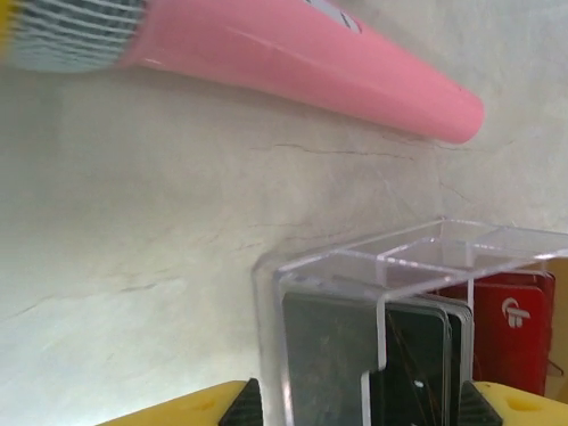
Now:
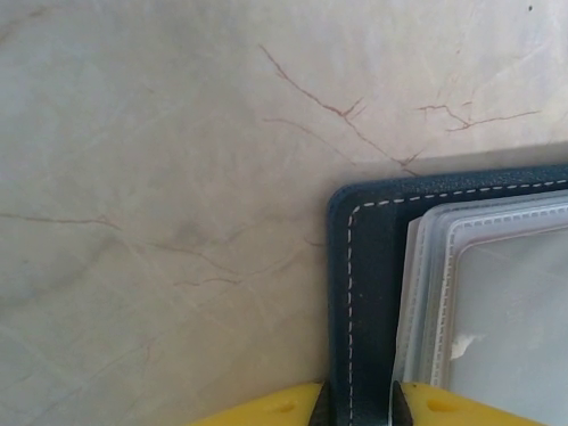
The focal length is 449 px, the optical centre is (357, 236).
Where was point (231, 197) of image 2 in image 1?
out of view
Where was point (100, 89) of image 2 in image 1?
out of view
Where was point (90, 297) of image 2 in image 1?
out of view
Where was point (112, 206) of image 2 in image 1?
out of view
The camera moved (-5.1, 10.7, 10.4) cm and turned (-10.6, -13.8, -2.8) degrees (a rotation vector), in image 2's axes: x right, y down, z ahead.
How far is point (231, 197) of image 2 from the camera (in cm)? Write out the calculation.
Match in image 1: out of view, so can't triangulate
Estimated depth ≈ 6.9 cm
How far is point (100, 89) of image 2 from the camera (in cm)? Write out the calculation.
Match in image 1: out of view, so can't triangulate
Estimated depth ≈ 5.7 cm
